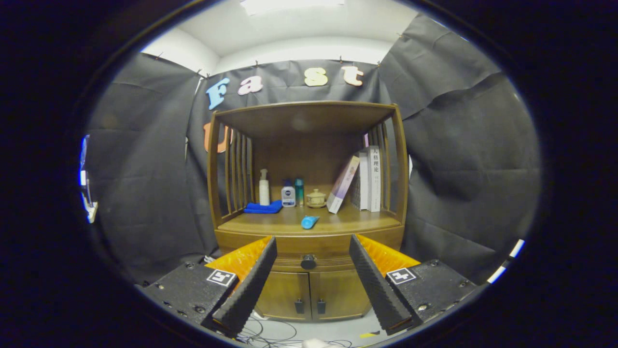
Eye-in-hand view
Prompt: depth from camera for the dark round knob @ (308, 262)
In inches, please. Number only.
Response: 12.8

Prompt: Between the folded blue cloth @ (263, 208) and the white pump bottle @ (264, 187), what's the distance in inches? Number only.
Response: 5.3

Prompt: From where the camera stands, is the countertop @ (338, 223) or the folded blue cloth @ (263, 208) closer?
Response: countertop

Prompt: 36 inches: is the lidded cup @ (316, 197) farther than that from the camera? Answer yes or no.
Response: no

